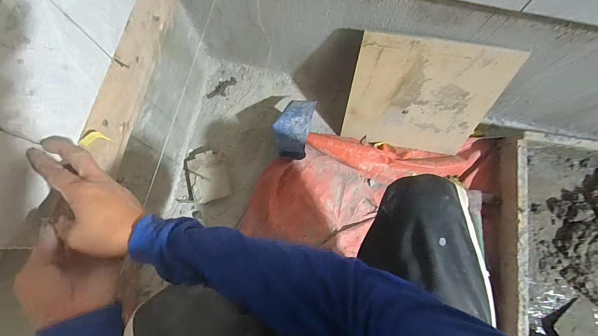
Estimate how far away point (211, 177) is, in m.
0.746
